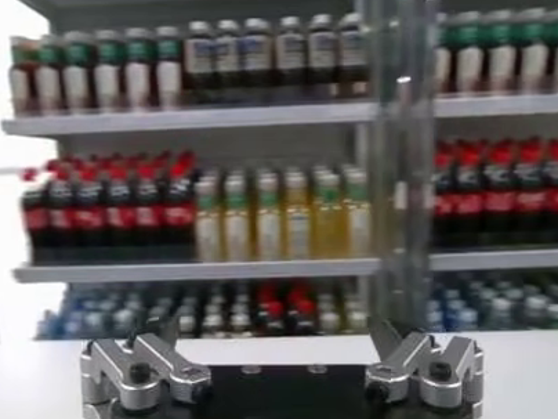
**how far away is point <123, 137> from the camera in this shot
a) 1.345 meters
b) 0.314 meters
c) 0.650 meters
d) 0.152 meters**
a) 1.345 meters

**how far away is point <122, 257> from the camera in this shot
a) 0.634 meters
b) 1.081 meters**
b) 1.081 meters

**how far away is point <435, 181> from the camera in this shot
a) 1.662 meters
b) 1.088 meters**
b) 1.088 meters

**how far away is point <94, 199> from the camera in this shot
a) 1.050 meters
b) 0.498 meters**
a) 1.050 meters

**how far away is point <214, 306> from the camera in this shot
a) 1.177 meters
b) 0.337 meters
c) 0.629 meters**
a) 1.177 meters

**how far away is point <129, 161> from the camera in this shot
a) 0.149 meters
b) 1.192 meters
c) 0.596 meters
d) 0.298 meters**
b) 1.192 meters

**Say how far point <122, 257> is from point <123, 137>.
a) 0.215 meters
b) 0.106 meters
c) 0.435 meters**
c) 0.435 meters

